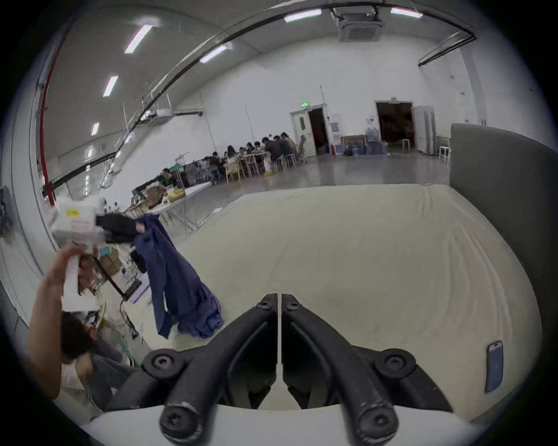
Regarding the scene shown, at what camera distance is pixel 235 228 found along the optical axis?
3.398ft

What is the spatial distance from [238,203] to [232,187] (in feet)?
11.86

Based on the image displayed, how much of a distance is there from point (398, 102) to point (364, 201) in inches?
266.70

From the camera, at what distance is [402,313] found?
1.065 ft

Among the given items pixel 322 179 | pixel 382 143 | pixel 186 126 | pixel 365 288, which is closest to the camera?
pixel 365 288

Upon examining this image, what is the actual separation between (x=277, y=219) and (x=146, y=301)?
864mm

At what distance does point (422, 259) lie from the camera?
0.45 m

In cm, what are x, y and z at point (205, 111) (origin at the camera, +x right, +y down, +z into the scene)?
(-389.9, -591.2, 687.9)

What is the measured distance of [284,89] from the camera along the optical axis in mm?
5352

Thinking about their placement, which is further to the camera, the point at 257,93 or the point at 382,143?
the point at 257,93

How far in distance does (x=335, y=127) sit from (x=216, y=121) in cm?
575.9

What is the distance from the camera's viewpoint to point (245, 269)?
26.06 inches

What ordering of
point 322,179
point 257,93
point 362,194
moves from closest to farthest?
point 362,194 → point 322,179 → point 257,93

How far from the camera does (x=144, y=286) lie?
2.170ft

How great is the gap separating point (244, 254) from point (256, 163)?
16.708ft

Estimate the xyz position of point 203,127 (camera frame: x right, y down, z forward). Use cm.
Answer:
(-414.0, -523.1, 740.9)

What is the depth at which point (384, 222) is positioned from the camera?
2.298 ft

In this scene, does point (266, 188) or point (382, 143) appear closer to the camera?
point (266, 188)

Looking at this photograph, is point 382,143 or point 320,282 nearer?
point 320,282

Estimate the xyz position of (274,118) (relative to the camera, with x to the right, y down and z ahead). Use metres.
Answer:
(-0.208, -4.522, 6.174)

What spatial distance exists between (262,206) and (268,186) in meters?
2.64

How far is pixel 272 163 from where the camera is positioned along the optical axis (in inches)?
190.54

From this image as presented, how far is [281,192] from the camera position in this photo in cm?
144.3
